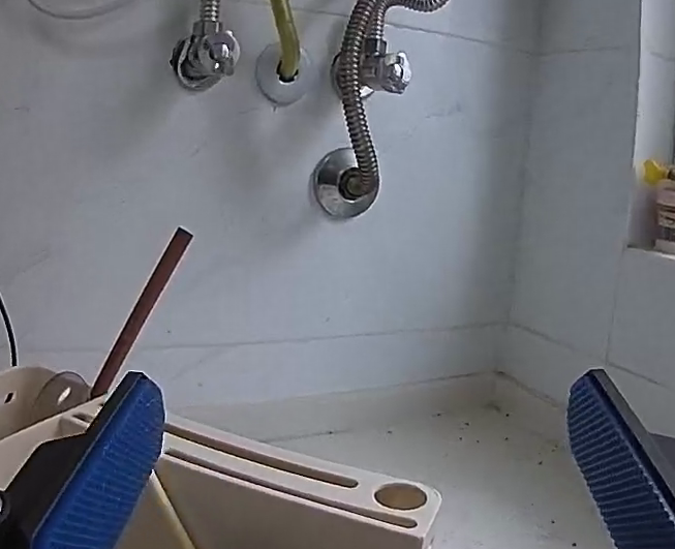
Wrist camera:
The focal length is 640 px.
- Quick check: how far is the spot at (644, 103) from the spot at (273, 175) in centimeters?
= 35.1
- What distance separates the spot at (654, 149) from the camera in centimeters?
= 54.5
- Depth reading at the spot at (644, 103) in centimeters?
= 52.9
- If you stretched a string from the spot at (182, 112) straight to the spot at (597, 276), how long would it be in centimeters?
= 41.5
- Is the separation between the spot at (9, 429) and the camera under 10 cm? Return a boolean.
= False
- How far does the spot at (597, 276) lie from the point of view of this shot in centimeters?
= 58.4
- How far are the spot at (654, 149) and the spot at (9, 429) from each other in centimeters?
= 57.1
